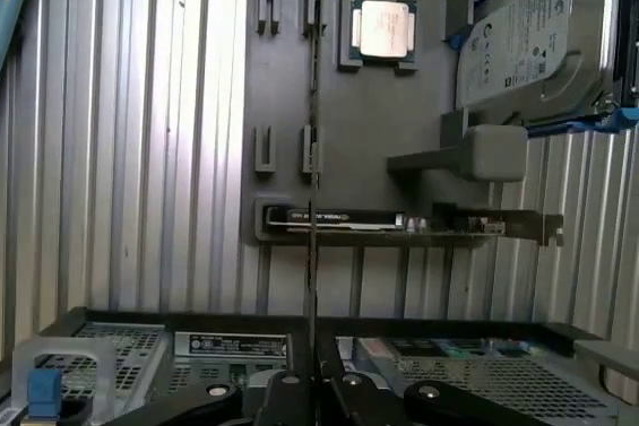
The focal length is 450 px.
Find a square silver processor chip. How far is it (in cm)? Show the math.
Position in the image: (383, 24)
Edges: (352, 29), (414, 29)
Size in pixels = 414 − 352 = 62 px
Real size ≈ 4.9 cm
Depth = focal length × real size ÷ size in pixels = 450 × 4.9 ÷ 62 = 35.6 cm
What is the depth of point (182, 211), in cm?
35.9
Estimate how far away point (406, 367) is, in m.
0.307
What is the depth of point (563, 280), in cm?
39.6
